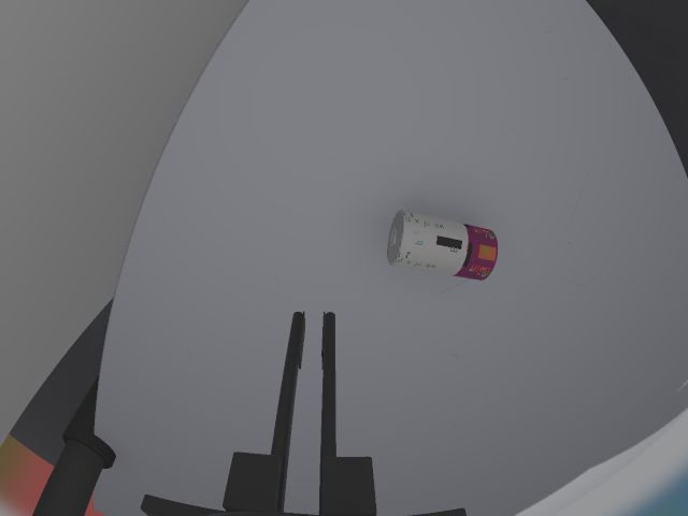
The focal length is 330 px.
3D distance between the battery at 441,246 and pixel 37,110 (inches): 23.0
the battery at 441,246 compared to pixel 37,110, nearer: battery at 441,246
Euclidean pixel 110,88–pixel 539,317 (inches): 30.3
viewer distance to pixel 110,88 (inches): 18.9
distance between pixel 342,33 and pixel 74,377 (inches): 88.9
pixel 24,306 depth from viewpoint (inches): 20.0
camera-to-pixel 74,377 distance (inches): 57.5
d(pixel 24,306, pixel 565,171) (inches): 37.9
